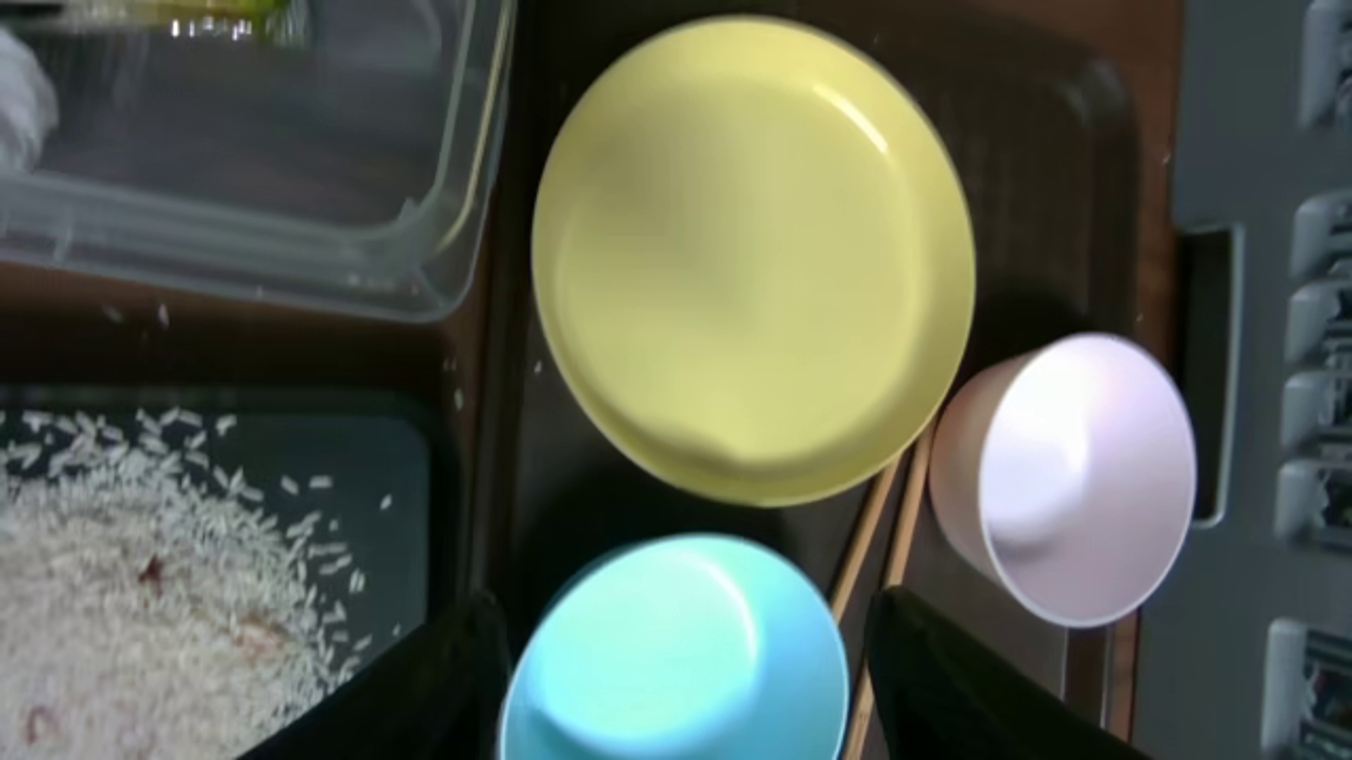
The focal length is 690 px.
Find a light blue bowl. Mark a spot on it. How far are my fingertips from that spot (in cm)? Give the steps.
Where the fingertips would meet: pixel (674, 624), depth ≈ 9.5 cm
Light blue bowl: pixel (683, 666), depth ≈ 27.0 cm
Forward = object depth - fingertip depth = 27.0 - 9.5 = 17.5 cm
Right of the fingertips ≈ 0.2 cm
Down from the fingertips ≈ 7.9 cm
Distance = sqrt(forward^2 + right^2 + down^2) = sqrt(17.5^2 + 0.2^2 + 7.9^2) = 19.2 cm
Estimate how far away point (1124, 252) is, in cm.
34.8
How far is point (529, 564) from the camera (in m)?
0.252
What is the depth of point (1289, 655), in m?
0.297
